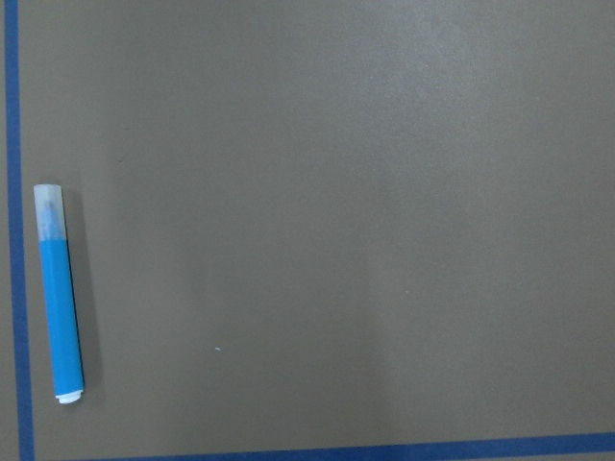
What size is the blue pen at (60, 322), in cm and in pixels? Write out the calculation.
Physical size: about 13.3 cm
Edges: (45, 184), (70, 402)
Size in pixels = sqrt((70 - 45)^2 + (402 - 184)^2) = 219 px
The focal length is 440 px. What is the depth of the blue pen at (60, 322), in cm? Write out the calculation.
Distance from the camera = focal length * physical size / size in pixels = 440 * 13.3 / 219 = 26.7 cm
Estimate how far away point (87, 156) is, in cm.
28.6
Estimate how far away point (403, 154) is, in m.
0.262
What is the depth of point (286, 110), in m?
0.273
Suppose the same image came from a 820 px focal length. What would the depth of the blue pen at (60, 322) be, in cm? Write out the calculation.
Distance from the camera = focal length * physical size / size in pixels = 820 * 13.3 / 219 = 49.8 cm
